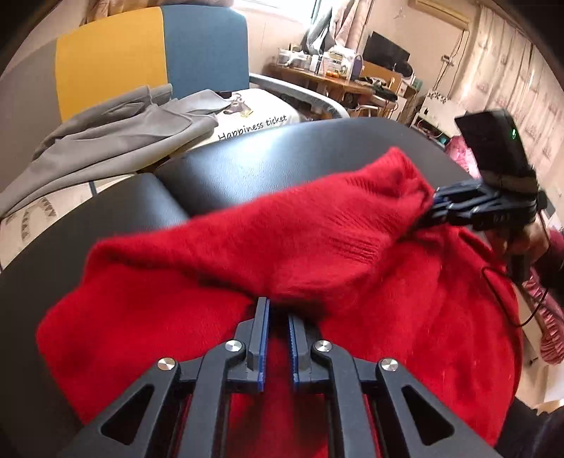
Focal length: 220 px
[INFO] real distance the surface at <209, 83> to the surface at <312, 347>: 35.1 inches.
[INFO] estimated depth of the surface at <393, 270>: 6.3 inches.
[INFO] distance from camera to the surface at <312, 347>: 3.1 inches.
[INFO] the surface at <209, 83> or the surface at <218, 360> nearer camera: The surface at <218, 360>.
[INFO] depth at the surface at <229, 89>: 27.6 inches.
